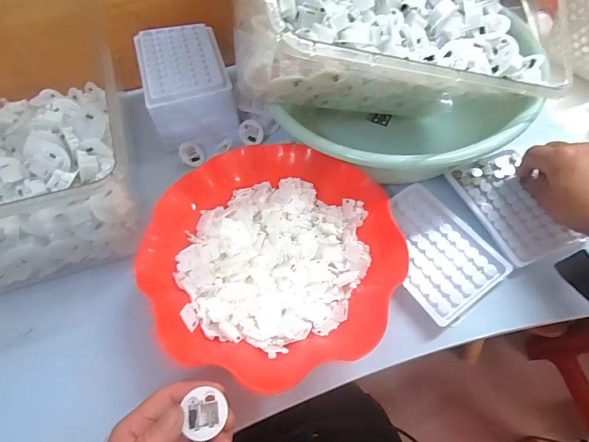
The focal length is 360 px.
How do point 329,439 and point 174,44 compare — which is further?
point 329,439

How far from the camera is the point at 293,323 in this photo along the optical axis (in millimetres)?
321

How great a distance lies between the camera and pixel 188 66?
0.430 meters

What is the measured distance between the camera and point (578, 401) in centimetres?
82.5

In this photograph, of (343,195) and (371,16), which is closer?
(371,16)

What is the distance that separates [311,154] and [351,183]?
0.051m

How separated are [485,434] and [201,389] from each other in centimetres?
97.2

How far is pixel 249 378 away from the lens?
26.2 centimetres

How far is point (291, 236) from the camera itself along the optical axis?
1.172 ft

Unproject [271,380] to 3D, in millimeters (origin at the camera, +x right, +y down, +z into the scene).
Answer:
(-17, 116, 264)

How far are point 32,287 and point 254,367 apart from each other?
0.245 m

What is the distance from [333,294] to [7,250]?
0.287 meters

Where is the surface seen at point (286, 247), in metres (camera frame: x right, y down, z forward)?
(-0.008, 0.026, 0.355)

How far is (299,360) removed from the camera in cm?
28.5

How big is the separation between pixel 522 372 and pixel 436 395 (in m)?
0.229

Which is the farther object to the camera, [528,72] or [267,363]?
[528,72]

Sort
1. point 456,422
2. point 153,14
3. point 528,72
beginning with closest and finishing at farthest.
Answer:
point 528,72 < point 153,14 < point 456,422

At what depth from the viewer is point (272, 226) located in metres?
0.364

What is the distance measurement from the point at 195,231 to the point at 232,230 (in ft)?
0.142

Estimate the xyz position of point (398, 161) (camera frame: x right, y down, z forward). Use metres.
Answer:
(0.094, -0.053, 0.325)

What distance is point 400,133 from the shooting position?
18.75 inches

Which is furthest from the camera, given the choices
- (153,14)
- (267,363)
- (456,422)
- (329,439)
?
(456,422)

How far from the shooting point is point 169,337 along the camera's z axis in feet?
0.928
